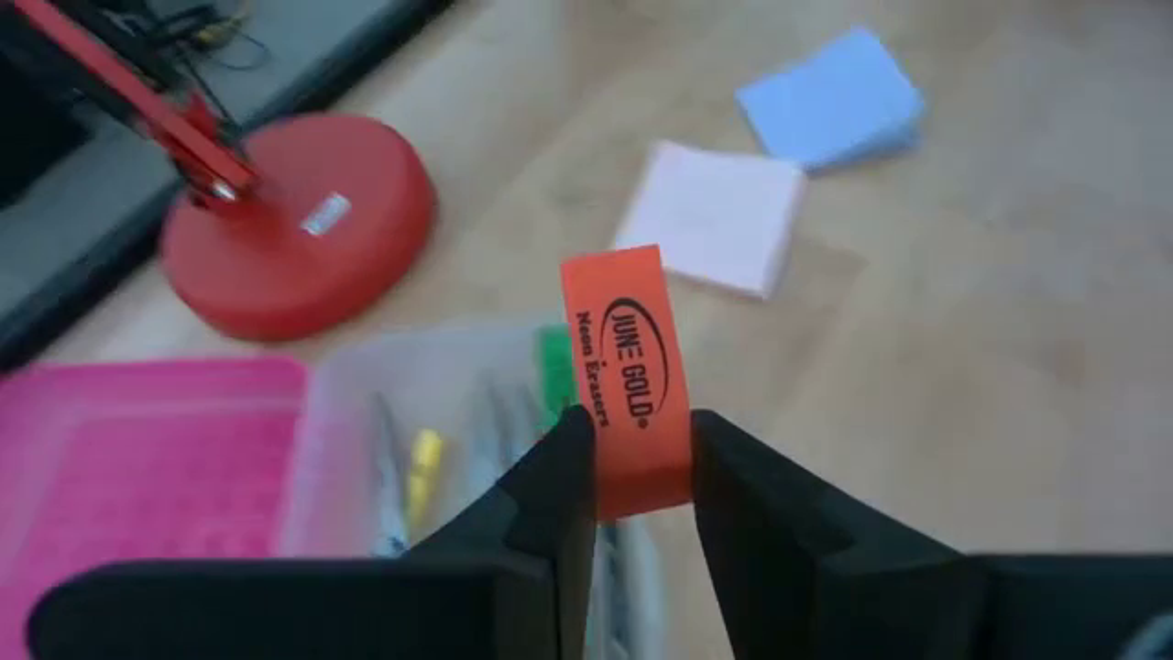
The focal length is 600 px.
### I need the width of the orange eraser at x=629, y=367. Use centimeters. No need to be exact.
Approx. 2 cm

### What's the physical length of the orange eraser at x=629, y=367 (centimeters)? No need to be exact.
Approx. 5 cm

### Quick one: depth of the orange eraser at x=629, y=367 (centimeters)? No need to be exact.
Approx. 11 cm

